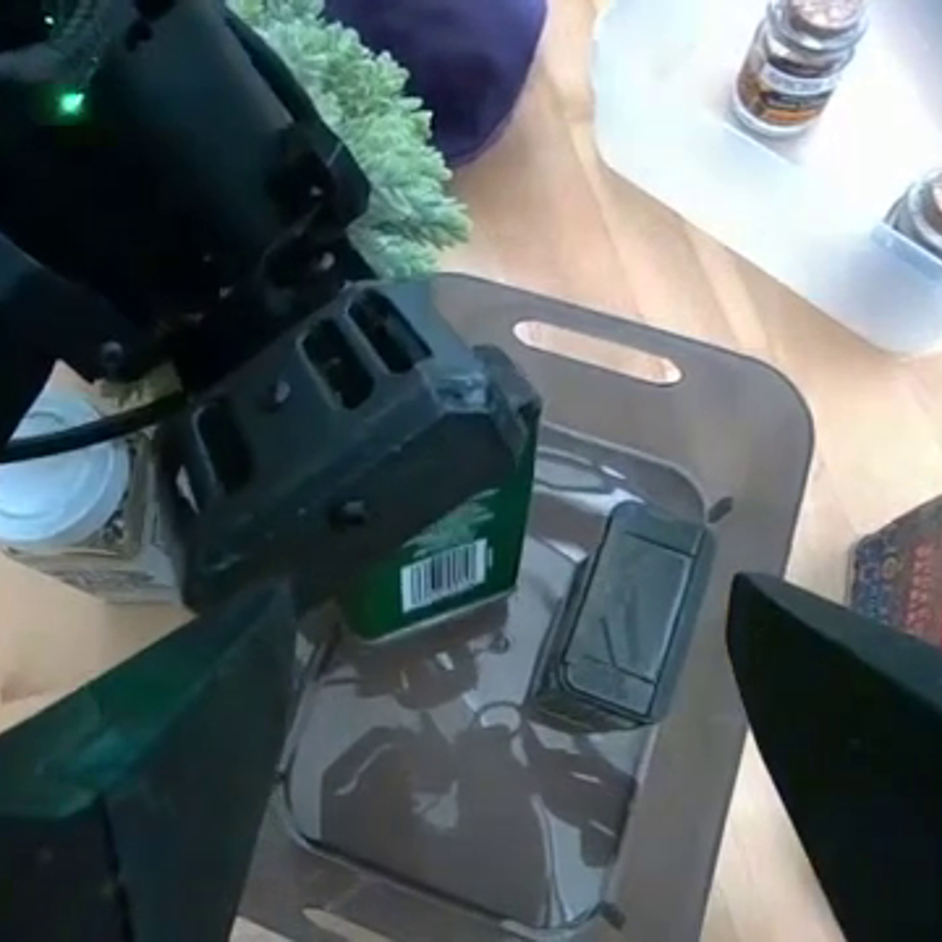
Is it left or right that the smoky tray seen at (744, 417) needs to move in order to be horizontally centred in the image?

left

Pretend the robot grabs the smoky tray seen at (744, 417) and brings it to the dark green tin seen at (438, 556). Does the gripper carry it left or right in the frame?

left

